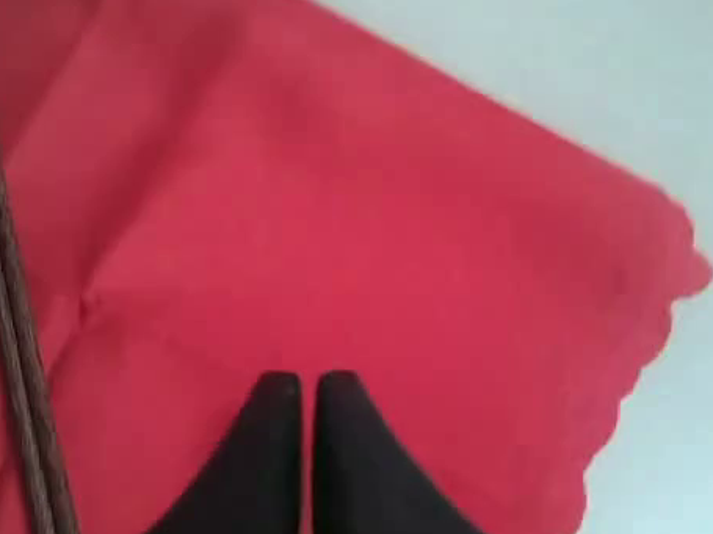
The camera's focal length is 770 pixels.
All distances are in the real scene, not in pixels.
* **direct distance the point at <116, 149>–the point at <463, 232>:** 0.13 metres
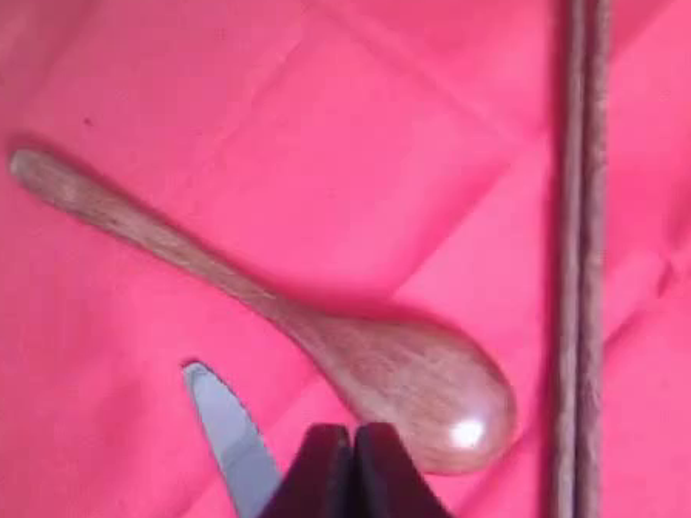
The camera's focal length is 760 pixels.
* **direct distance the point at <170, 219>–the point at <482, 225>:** 0.10 metres
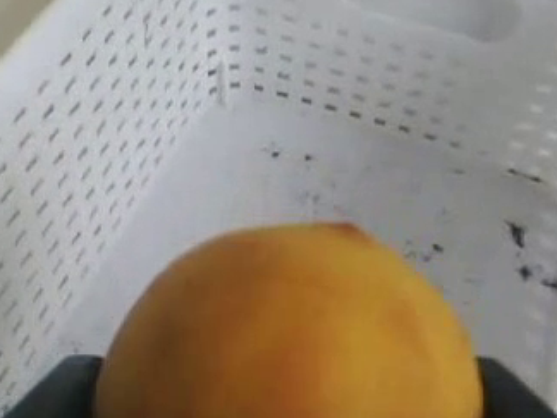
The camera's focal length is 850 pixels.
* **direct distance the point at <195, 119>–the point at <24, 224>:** 0.10 metres
